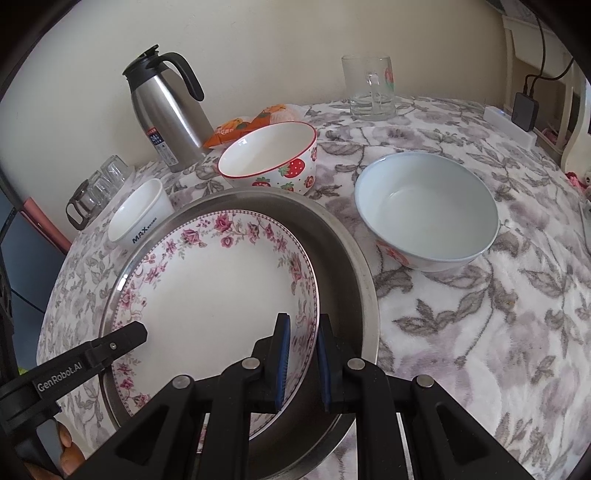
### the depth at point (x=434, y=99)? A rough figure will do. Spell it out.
thirty-three centimetres

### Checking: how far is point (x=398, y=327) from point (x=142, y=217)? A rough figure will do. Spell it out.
twenty-nine centimetres

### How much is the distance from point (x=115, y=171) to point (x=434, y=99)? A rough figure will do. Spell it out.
eighty-five centimetres

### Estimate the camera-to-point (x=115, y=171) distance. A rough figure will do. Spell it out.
forty-six centimetres

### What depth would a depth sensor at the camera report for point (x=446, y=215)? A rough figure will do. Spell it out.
sixteen centimetres

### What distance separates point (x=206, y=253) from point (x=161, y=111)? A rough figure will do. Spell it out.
thirty-four centimetres

